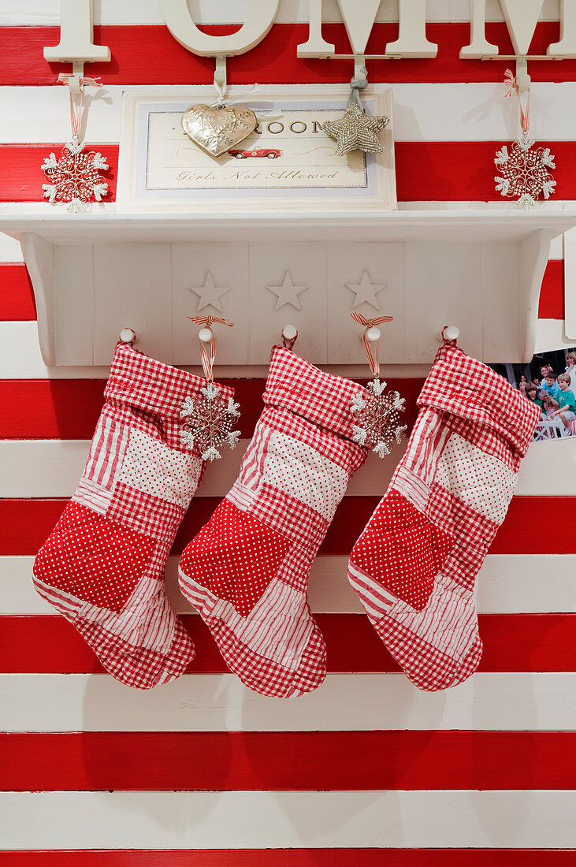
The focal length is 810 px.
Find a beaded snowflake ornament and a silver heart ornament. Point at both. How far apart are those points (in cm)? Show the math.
Beaded snowflake ornament: at (209, 422), depth ≈ 103.6 cm
Silver heart ornament: at (217, 127), depth ≈ 106.8 cm
Gap in the image plane ≈ 39.0 cm
Depth gap = 106.8 - 103.6 = 3.2 cm
Straight-line distance = √(gap in the image plane² + depth gap²) = √(39.0² + 3.2²) = 39.1 cm
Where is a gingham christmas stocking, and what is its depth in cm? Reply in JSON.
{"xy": [276, 531], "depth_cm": 99.8}
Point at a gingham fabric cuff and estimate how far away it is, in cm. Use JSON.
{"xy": [153, 383], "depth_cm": 102.4}
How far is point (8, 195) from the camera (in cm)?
111.7
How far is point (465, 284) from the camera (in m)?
1.09
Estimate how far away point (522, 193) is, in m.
1.11
